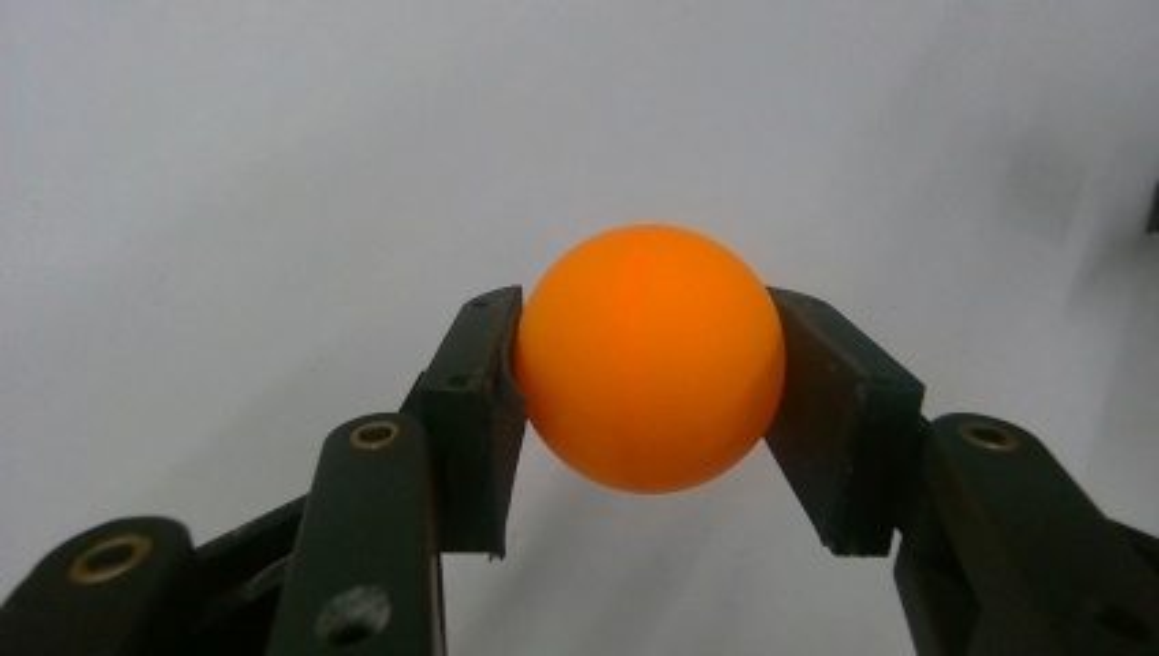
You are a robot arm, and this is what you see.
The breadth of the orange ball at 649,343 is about 4 cm.
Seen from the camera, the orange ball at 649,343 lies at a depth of 8 cm.
